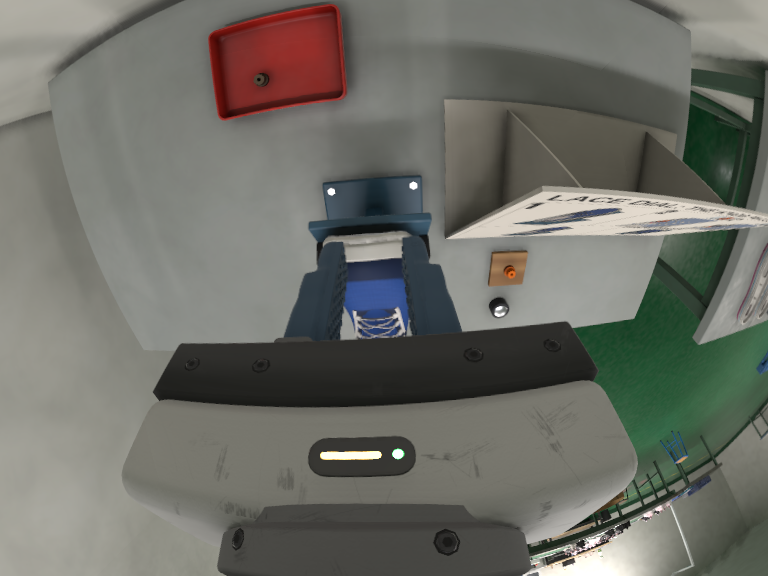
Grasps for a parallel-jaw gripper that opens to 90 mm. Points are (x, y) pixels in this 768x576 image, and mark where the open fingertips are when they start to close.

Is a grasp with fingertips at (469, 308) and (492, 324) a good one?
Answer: No

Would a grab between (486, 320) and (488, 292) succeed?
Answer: No

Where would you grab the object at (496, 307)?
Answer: [[484, 312], [511, 298]]

